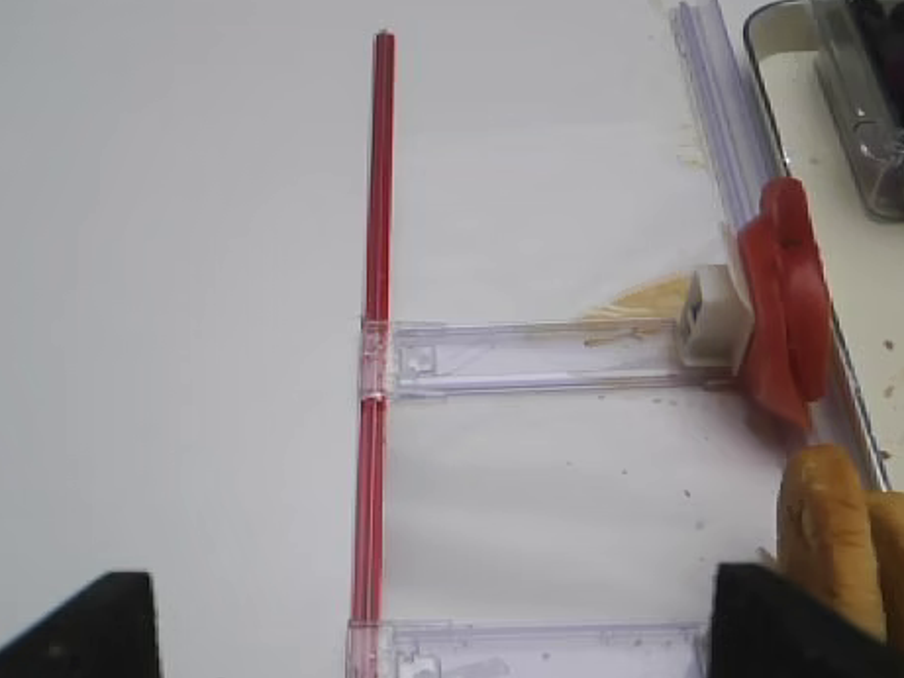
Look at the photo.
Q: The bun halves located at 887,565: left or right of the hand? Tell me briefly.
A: Looks like right.
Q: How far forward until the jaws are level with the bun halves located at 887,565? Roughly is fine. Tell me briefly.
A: 5 inches along the approach axis.
